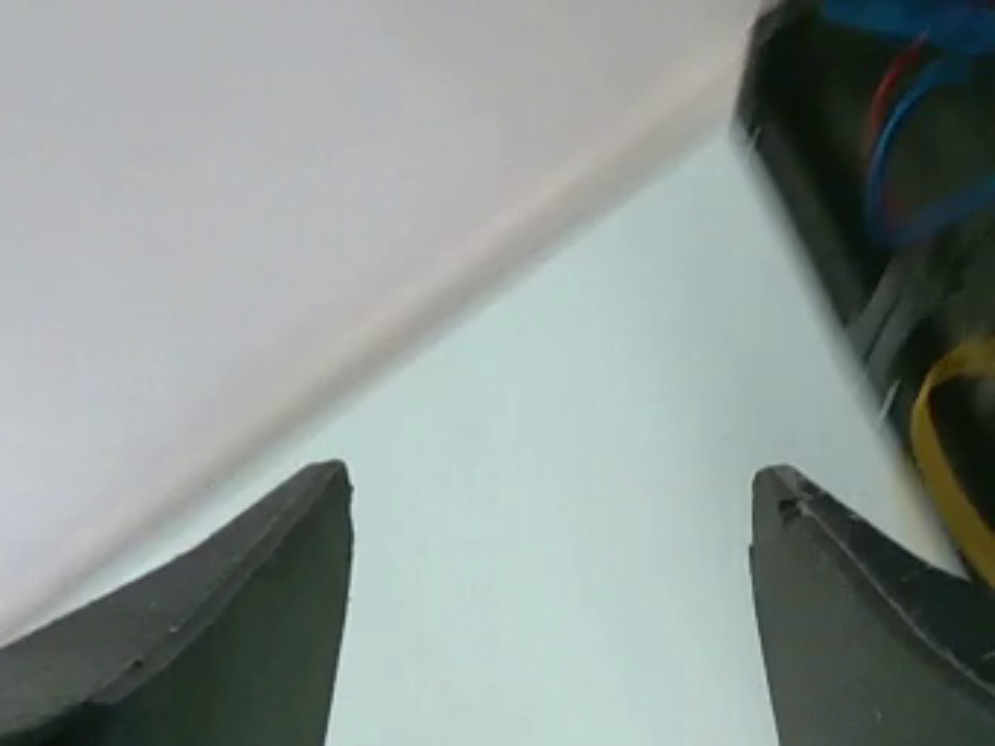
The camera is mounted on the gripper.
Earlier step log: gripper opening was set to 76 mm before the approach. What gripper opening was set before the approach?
76 mm
Tell me how far the end effector's fingertips are from the black bin at (794, 176). Answer in centimetres. Number only.
30.3
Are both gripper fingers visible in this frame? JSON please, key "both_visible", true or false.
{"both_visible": true}
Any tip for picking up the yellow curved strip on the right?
Pinch it lightly by its exposed edge and lift slowly so it doesn't snag on anything nearby.
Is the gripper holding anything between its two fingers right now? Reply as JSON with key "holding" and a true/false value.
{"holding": false}
